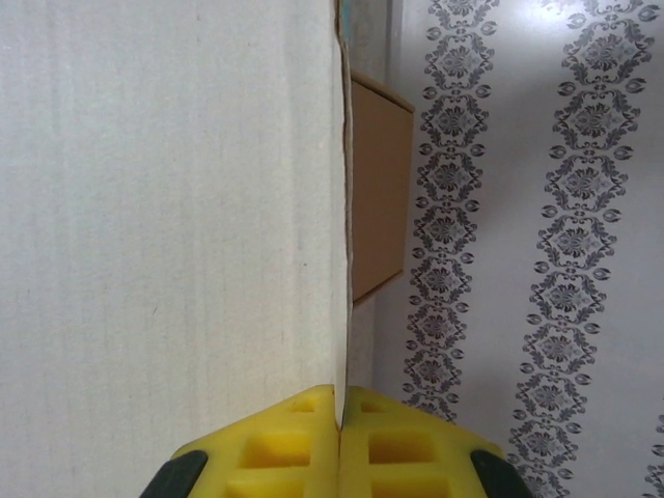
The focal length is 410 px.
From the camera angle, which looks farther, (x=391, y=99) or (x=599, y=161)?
(x=599, y=161)

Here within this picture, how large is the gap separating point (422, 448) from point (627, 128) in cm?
43.5

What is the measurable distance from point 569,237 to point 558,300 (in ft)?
0.226

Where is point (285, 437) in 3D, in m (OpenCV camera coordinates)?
(-0.008, 0.032, 0.071)

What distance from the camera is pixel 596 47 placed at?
378 mm

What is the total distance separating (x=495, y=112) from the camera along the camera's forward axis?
1.386 ft

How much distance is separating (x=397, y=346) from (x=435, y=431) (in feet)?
1.518

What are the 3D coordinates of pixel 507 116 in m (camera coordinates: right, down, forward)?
(0.181, -0.141, 0.419)

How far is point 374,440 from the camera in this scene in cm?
7.1

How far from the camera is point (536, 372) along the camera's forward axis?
0.457 meters

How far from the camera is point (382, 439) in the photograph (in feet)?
0.233

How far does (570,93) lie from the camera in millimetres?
393

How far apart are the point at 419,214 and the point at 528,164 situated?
0.125 metres

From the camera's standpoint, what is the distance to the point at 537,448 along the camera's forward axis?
47.3cm

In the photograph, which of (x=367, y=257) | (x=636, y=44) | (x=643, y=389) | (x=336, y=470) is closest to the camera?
(x=336, y=470)

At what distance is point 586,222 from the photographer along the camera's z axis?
40.9cm

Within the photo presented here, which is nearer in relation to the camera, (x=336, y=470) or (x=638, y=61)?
(x=336, y=470)
